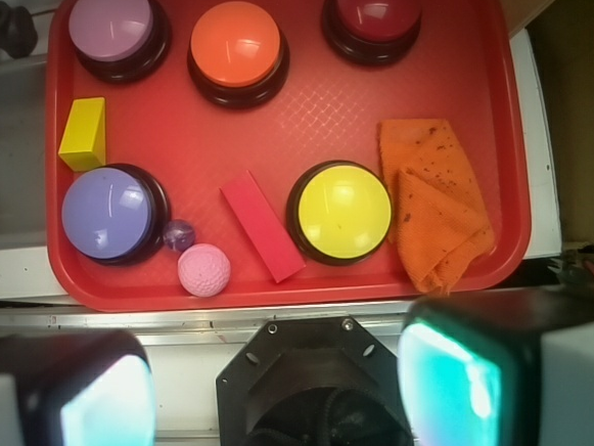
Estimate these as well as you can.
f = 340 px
Now find how far the marble at [178, 234] is from the golf ball at [203, 270]. Answer in a sentence. As the crow flies, the golf ball at [203, 270] to the marble at [178, 234] is 4 cm.
In this picture, how far from the camera is the golf ball at [203, 270]? Answer in a sentence. From the lens, the golf ball at [203, 270] is about 25 cm away.
From this vantage point, how far off is the marble at [178, 234]? Answer in a sentence. Looking through the camera, the marble at [178, 234] is about 25 cm away.
How far away from the viewer does the blue-purple button at [108, 213] sit? Answer in a sentence. The blue-purple button at [108, 213] is at a depth of 24 cm.
Could you estimate how far the surface at [133, 282] is from the camera? Answer in a sentence. The distance between the lens and the surface at [133, 282] is 28 cm.
